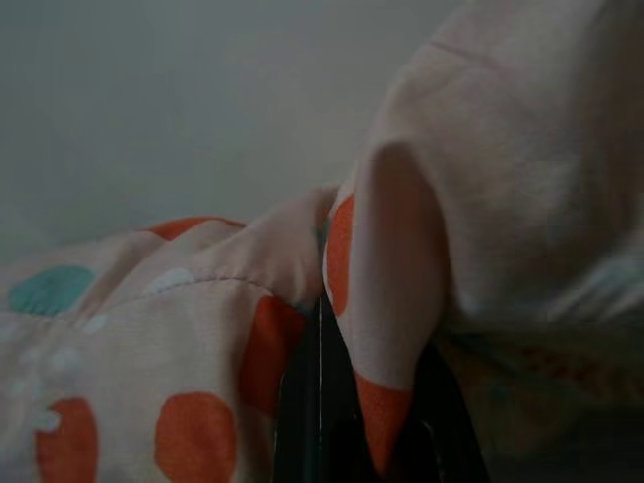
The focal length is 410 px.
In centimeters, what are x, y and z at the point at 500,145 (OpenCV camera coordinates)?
(2.7, -1.4, 6.2)

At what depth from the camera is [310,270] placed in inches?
3.79

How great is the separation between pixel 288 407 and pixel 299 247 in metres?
0.044

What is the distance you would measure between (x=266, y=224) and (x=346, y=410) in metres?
0.057

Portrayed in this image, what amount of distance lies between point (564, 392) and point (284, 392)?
0.236 feet

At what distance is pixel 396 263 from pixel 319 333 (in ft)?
0.062

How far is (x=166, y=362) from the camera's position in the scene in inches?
3.43

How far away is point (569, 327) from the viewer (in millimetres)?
74

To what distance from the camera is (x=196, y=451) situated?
0.254 ft

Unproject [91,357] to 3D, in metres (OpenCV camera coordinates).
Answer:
(-0.055, 0.029, 0.098)

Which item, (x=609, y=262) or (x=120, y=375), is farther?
(x=120, y=375)

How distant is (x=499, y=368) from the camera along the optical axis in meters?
0.093

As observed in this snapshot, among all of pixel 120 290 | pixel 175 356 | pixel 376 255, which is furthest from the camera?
pixel 120 290

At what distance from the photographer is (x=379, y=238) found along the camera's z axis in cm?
6.2

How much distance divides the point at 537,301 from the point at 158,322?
0.078 metres

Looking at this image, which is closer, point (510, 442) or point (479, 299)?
point (479, 299)

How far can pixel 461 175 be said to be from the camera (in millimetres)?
63

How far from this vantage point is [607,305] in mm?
68

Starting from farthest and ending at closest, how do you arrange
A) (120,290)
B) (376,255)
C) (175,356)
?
1. (120,290)
2. (175,356)
3. (376,255)

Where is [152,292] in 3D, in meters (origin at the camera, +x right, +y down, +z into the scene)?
(-0.041, 0.014, 0.099)

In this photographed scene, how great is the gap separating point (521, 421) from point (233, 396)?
70mm

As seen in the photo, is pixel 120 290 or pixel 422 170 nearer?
pixel 422 170

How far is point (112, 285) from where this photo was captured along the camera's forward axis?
0.114 metres
